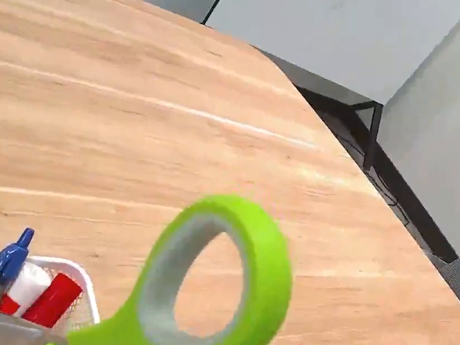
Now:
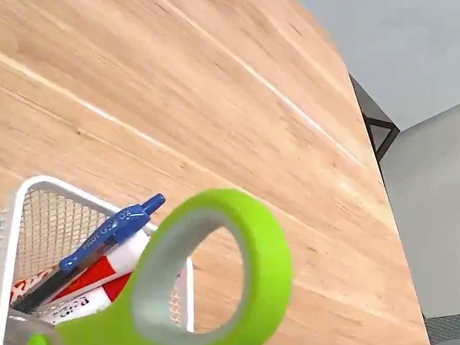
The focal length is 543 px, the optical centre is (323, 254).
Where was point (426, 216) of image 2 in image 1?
[440, 173]
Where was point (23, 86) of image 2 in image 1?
out of view
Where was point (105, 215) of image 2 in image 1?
out of view
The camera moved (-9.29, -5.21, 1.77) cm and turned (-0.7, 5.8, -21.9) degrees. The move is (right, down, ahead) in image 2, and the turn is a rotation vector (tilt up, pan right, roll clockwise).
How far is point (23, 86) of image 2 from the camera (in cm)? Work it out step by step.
Same point in image 1: out of view, so can't triangulate
Estimated depth ≈ 35.8 cm
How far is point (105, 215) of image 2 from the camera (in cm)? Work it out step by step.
Same point in image 1: out of view, so can't triangulate
Estimated depth ≈ 24.5 cm
